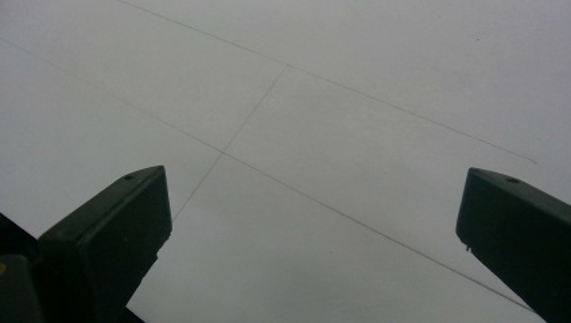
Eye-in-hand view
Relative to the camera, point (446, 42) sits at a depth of 0.243 m.
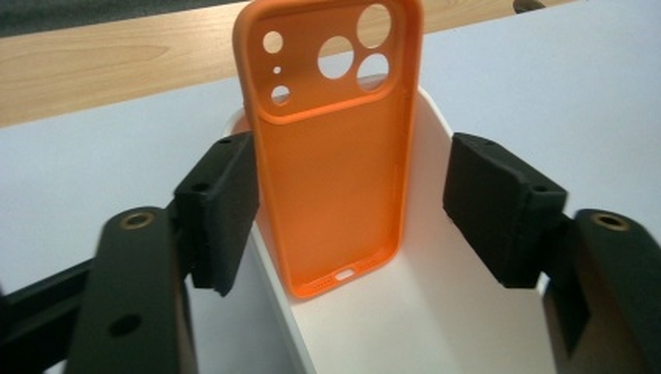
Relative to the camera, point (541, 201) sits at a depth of 0.079 m.
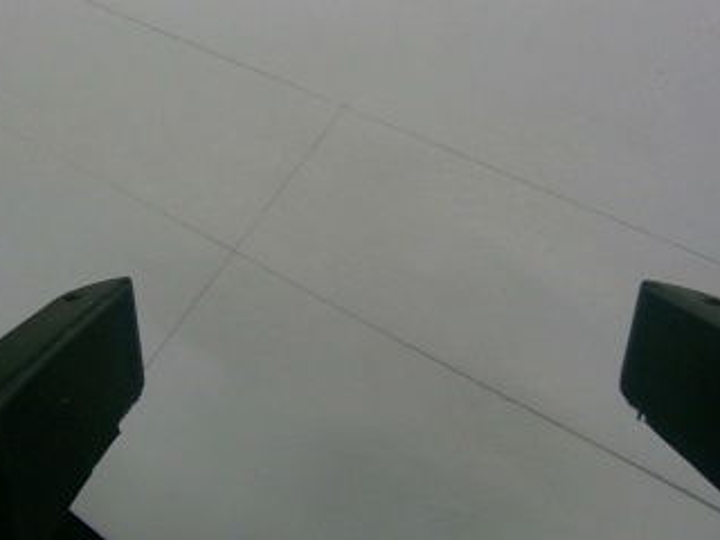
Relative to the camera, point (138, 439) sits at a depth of 0.173 m.
